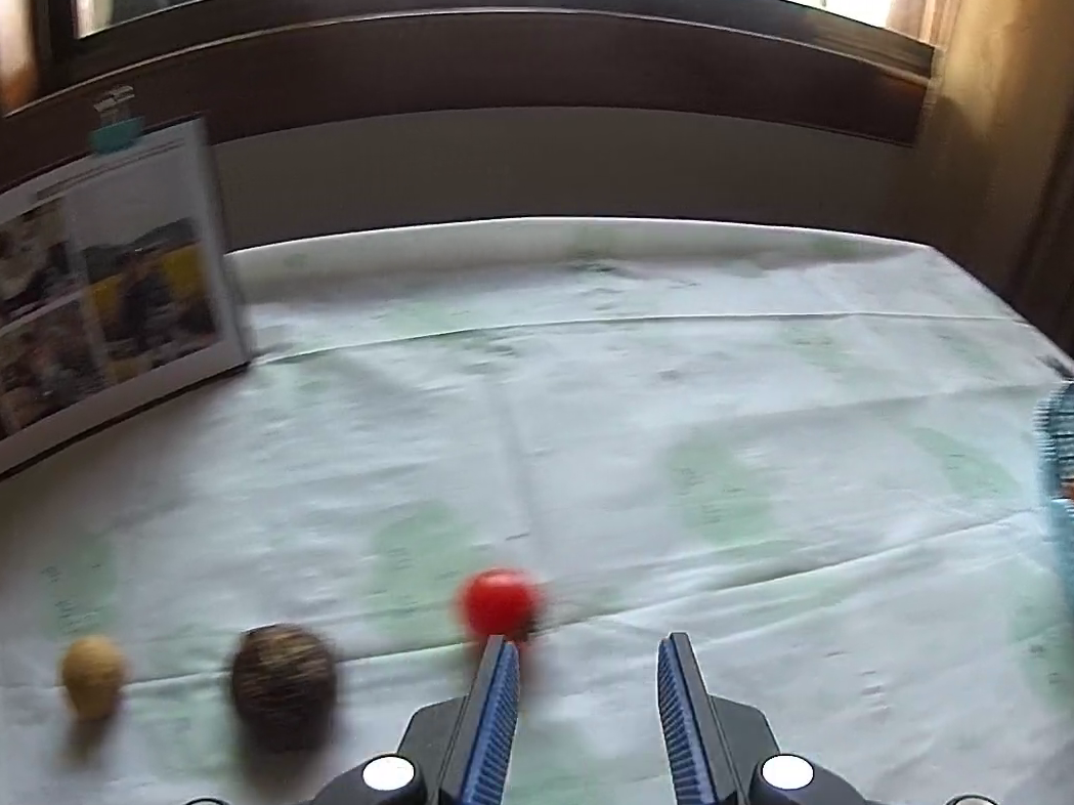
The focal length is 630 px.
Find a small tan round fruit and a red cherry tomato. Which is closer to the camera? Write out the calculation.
Small tan round fruit: pixel (90, 669), depth ≈ 15.3 cm
Red cherry tomato: pixel (500, 600), depth ≈ 19.0 cm
Comparison: 15.3 < 19.0
Closer: small tan round fruit
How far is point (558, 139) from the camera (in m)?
0.62
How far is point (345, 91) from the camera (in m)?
0.52
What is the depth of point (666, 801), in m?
0.17
